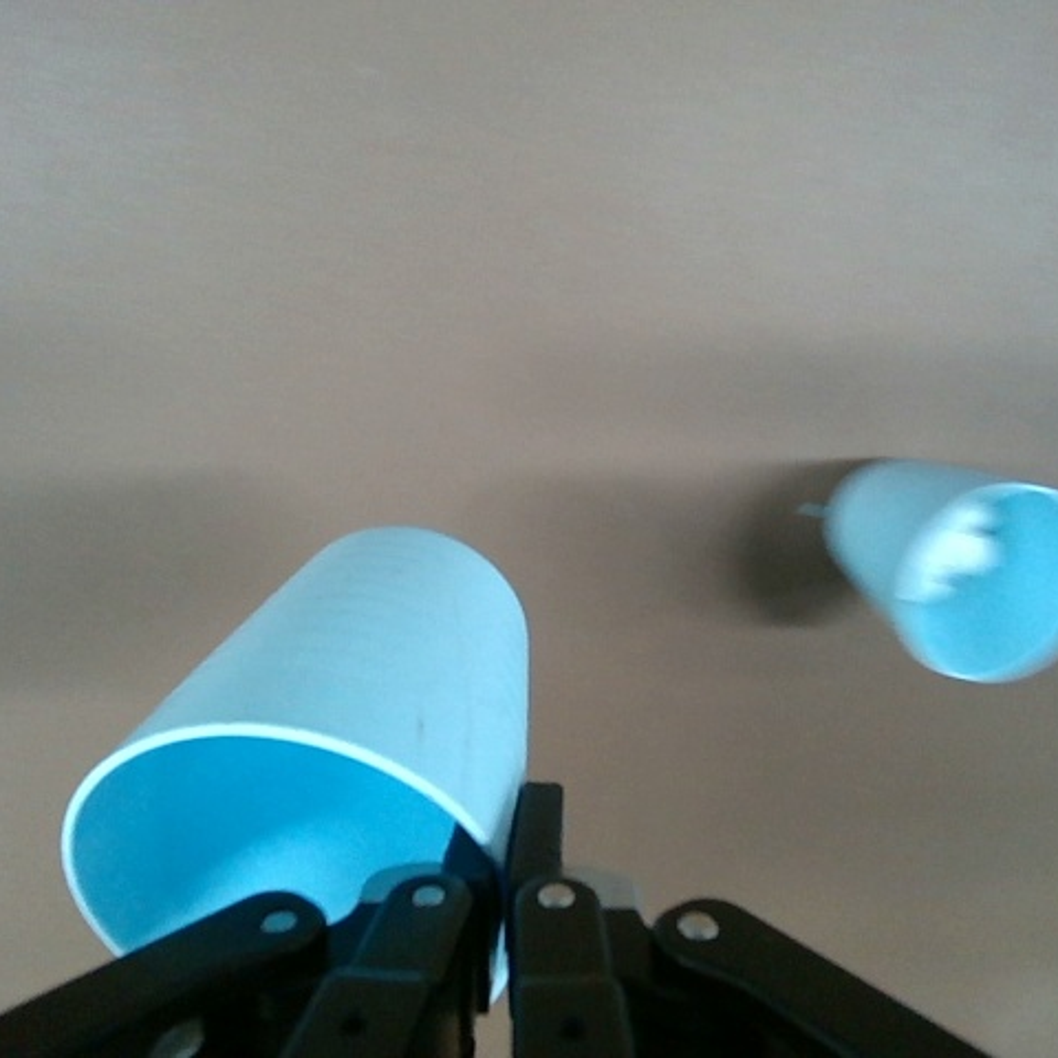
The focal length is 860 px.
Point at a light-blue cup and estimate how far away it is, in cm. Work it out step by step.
Location: (984, 567)
Endpoints: (938, 670), (984, 473)
Apparent size = √((984 − 938)² + (670 − 473)²) = 202 px
Real size ≈ 7.7 cm
Depth = focal length × real size ÷ apparent size = 860 × 7.7 ÷ 202 = 32.8 cm
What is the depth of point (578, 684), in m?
0.383
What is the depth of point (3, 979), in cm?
38.8
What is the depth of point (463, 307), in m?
0.322
